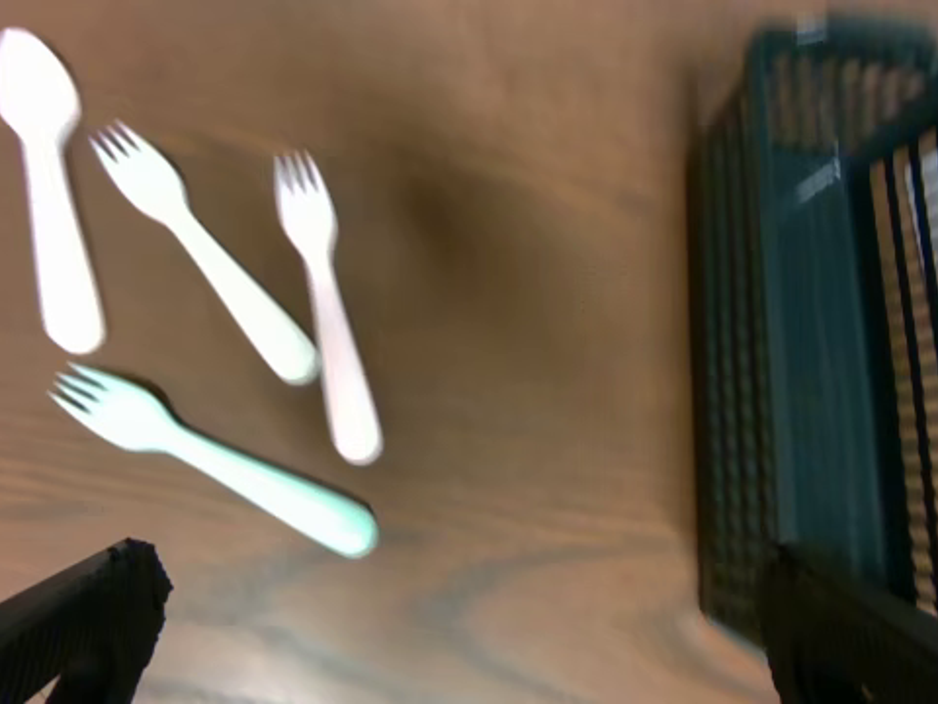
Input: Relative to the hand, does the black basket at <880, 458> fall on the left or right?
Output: Right.
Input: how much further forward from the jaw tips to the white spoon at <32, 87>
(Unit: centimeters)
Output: ~26.6 centimeters.
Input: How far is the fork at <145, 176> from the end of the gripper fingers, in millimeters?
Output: ~286 millimeters.
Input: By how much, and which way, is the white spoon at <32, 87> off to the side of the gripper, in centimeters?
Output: Left 20.8 centimeters.
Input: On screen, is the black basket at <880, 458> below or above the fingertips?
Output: Above.
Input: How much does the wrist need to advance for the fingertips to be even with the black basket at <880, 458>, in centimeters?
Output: ~19.8 centimeters.
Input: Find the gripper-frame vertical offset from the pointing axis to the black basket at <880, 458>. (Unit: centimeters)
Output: Down 11.9 centimeters.
